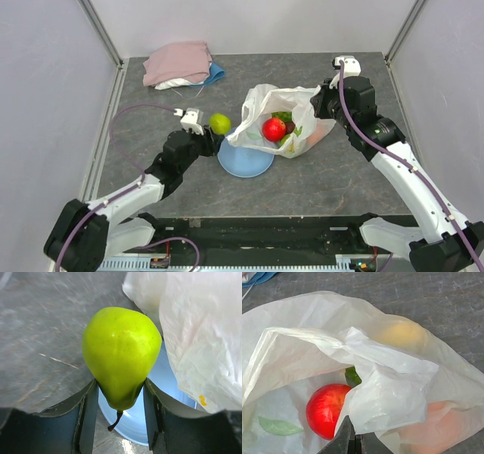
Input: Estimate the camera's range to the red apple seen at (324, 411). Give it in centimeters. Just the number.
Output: 34.0
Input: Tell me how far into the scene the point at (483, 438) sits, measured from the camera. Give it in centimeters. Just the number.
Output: 37.0
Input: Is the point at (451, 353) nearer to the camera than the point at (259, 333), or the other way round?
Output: point at (259, 333)
